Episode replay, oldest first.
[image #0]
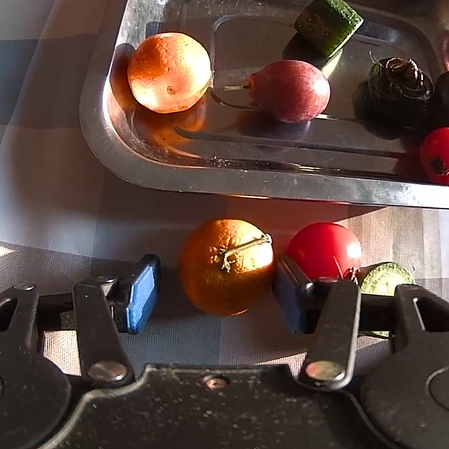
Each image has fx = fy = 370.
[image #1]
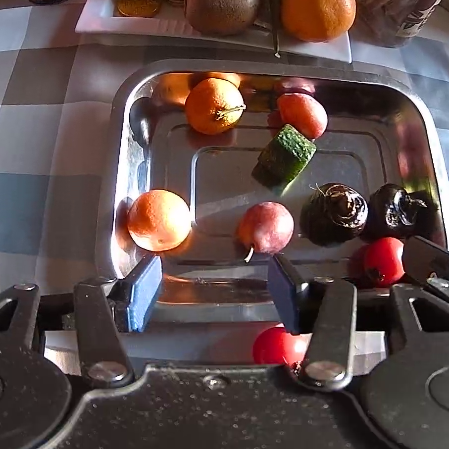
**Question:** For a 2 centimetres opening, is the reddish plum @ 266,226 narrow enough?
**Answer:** no

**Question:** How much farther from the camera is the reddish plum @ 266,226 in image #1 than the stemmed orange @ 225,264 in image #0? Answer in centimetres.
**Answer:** 8.8

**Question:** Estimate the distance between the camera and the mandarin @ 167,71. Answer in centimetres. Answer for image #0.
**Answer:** 16.4

